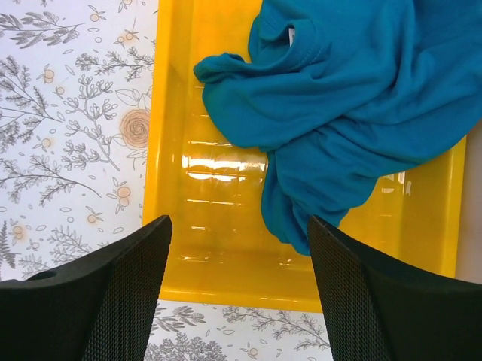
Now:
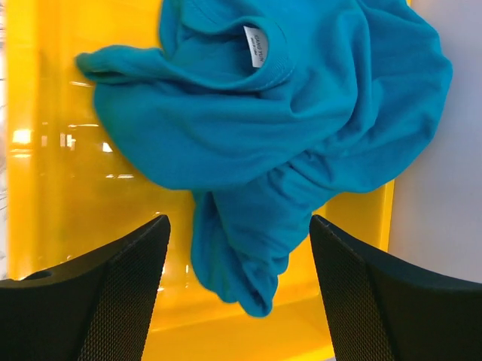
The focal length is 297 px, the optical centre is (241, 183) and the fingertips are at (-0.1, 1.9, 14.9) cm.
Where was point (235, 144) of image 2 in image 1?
[282, 111]
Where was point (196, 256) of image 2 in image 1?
[264, 204]
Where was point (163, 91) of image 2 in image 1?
[235, 79]
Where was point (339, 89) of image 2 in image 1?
[372, 62]
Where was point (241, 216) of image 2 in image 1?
[291, 169]
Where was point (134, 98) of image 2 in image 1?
[221, 87]
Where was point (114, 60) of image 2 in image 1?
[206, 63]
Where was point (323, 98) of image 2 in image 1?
[347, 68]
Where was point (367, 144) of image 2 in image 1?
[414, 109]
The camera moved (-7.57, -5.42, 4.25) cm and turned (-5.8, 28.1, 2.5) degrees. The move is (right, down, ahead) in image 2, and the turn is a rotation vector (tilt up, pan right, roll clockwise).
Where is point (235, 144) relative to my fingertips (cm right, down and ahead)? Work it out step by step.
Match in image 1: (282, 111)
Lens distortion: small
With the camera's turn undone = (282, 111) rotated by (5.8, -28.1, -2.5) degrees = (126, 74)
Parallax in x = 126 - 235 = -109 px
Pixels from centre = 126 - 241 = -115 px
Depth = (focal length * move right - pixels from centre * move ahead) / parallax = (297 * (-7.57) - (-115) * 4.25) / (-109) = (-2248.29 - (-488.75)) / (-109) = -1759.54 / (-109) = 16.1 cm
Right of the camera = (x - centre x) * depth / focal length = (235 - 241) * 16.1 / 297 = -0.3 cm
Down from the camera = (y - centre y) * depth / focal length = (144 - 183) * 16.1 / 297 = -2.1 cm
From the fingertips = (right, down, depth) - fingertips = (-0.3, -2.1, 16.1) - (-0.1, 1.9, 14.9) = (-0.2, -4.0, 1.2) cm
Between the fingers? no
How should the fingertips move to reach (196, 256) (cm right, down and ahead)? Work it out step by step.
Match in image 1: (264, 204)
Lens distortion: small
With the camera's turn undone = (264, 204) rotated by (5.8, -28.1, -2.5) degrees = (111, 176)
Parallax in x = 111 - 196 = -85 px
Pixels from centre = 111 - 241 = -130 px
Depth = (focal length * move right - pixels from centre * move ahead) / parallax = (297 * (-7.57) - (-130) * 4.25) / (-85) = (-2248.29 - (-552.5)) / (-85) = -1695.79 / (-85) = 20.0 cm
Right of the camera = (x - centre x) * depth / focal length = (196 - 241) * 20.0 / 297 = -3.0 cm
Down from the camera = (y - centre y) * depth / focal length = (256 - 183) * 20.0 / 297 = 4.9 cm
From the fingertips = (right, down, depth) - fingertips = (-3.0, 4.9, 20.0) - (-0.1, 1.9, 14.9) = (-2.9, 3.0, 5.1) cm
Between the fingers? no
